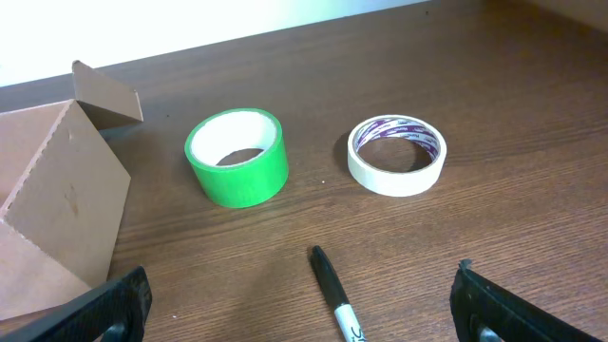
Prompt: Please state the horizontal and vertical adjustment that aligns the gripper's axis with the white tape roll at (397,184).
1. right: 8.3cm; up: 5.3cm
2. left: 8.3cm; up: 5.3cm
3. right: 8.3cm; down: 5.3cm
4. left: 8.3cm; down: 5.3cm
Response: 3

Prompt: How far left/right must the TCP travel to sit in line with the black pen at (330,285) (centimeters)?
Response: right: 2.0cm

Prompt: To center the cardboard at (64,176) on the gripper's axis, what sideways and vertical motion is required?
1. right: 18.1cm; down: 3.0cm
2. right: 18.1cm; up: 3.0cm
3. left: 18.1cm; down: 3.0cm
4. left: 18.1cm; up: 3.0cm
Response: 3

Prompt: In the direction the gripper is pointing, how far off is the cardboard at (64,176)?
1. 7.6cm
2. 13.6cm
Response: 2

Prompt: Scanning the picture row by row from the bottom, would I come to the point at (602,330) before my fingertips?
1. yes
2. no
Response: 1

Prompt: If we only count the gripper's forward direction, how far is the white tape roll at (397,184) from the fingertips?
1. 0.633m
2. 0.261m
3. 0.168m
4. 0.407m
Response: 3

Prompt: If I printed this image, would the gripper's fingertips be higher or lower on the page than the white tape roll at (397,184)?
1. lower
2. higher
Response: 1

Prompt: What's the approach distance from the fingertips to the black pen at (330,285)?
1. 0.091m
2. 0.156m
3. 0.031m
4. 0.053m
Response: 1

